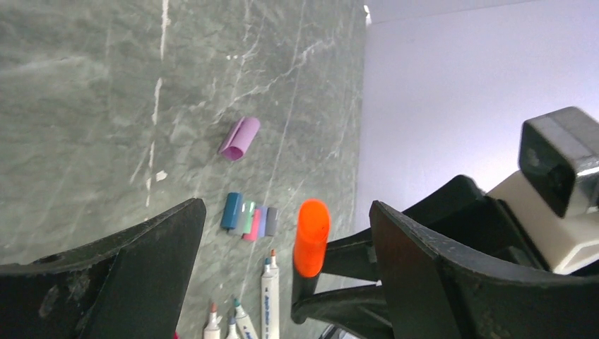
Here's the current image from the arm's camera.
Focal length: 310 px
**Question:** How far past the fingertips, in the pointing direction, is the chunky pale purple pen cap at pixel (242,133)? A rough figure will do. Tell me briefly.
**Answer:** 10 centimeters in the pointing direction.

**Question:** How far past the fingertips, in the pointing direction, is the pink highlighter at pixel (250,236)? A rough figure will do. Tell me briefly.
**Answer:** 5 centimeters in the pointing direction.

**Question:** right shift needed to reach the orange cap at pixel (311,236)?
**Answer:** yes

